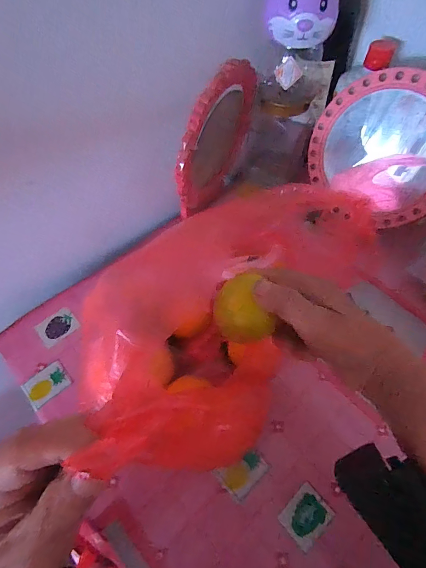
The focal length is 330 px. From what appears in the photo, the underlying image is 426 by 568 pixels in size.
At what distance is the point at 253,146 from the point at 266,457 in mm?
433

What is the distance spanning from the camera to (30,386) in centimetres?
37.3

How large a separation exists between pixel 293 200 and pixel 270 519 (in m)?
0.38

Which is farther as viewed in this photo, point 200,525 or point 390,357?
point 200,525

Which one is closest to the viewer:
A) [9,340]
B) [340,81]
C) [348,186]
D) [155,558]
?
[155,558]

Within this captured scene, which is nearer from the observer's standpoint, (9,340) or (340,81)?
(9,340)

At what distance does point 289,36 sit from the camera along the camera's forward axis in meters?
0.35

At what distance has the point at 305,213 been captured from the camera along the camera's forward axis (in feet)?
1.56

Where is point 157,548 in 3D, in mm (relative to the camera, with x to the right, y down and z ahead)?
(-49, 234, 294)

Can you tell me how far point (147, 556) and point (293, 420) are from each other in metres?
0.18

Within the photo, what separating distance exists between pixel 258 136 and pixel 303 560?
1.704ft

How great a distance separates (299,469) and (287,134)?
17.62 inches

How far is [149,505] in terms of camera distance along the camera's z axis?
30.9 cm

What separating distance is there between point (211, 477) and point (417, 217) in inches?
14.72

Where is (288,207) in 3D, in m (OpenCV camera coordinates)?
(0.109, -0.110, 0.478)

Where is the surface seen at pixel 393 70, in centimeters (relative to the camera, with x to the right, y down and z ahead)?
(20.0, -23.5, 36.7)

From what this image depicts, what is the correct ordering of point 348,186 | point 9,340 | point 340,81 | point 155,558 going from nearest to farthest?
point 155,558 → point 9,340 → point 340,81 → point 348,186

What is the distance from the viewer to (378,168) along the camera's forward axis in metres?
0.56

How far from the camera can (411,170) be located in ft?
1.75

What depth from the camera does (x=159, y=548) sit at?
29.4 cm

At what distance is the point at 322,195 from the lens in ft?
1.52

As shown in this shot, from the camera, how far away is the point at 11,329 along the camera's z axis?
1.282 feet

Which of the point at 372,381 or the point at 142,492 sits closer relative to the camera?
the point at 372,381
